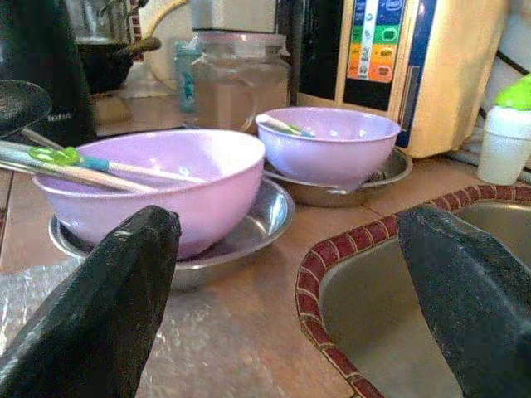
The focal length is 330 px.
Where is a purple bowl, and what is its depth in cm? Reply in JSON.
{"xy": [226, 157], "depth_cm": 27.1}
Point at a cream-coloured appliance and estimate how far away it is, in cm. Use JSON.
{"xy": [408, 61], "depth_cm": 34.5}
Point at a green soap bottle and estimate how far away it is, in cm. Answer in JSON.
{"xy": [39, 54], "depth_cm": 35.4}
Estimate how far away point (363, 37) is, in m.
0.382
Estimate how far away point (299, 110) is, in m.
0.388
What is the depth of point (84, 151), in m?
0.241
